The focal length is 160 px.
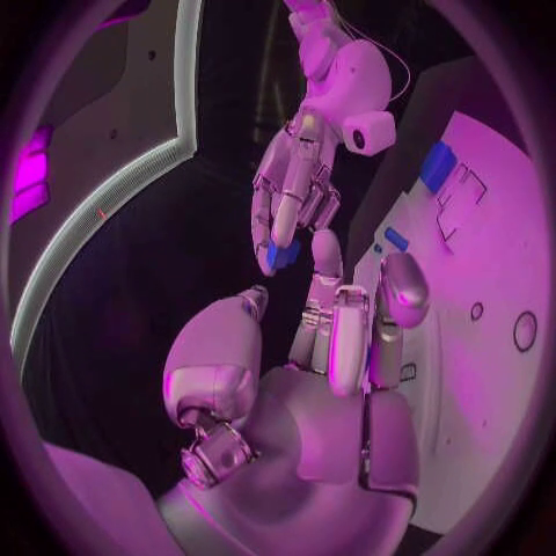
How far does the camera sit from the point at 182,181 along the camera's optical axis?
1.109 meters

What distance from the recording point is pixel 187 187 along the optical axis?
1.076 m

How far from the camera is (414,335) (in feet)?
0.435

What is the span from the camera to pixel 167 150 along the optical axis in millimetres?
1108

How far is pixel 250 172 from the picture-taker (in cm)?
127.4

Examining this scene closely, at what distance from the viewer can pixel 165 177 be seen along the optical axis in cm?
112.2

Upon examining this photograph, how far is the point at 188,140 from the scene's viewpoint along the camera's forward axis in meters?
1.237

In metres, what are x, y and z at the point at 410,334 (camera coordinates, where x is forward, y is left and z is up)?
(0.138, -0.151, -0.052)

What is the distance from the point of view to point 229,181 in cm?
116.9

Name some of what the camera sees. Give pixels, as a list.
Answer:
- blue block (436, 166)
- task board (499, 266)
